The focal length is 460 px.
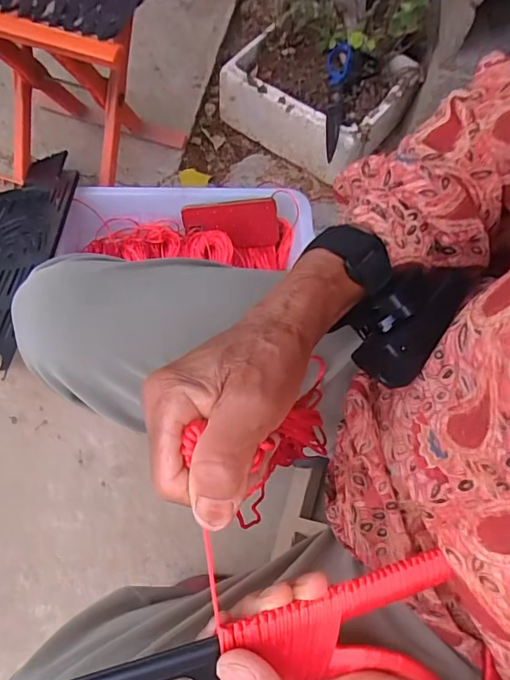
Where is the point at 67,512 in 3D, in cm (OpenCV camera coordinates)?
(-28.3, 26.1, 63.4)

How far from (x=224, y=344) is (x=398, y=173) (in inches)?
6.11

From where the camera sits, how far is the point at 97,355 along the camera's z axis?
310mm

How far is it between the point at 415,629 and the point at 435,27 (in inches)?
39.69

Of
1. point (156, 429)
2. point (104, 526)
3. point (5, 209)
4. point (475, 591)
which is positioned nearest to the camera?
point (156, 429)

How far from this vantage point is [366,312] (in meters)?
0.277

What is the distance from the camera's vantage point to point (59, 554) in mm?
603

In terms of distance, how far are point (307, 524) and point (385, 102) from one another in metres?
0.752

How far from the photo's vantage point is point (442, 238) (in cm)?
30.2

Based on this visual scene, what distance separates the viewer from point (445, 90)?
89.4 cm

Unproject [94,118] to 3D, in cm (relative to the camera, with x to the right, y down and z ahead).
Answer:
(-33.2, -43.8, 97.1)

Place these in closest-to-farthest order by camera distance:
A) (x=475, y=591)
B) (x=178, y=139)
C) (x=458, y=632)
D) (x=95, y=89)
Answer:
(x=475, y=591)
(x=458, y=632)
(x=95, y=89)
(x=178, y=139)

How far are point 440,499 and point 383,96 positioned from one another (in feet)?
2.870

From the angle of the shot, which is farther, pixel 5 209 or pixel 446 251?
pixel 5 209

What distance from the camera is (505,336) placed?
226mm

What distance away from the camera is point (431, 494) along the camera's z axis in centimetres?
26.6

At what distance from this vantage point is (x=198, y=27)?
1133mm

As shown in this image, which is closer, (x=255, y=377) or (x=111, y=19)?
(x=255, y=377)

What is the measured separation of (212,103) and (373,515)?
98.0 centimetres

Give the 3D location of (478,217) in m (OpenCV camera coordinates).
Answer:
(0.128, -0.068, 0.305)

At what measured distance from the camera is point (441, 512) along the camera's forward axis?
259 millimetres

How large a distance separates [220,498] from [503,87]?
267 mm
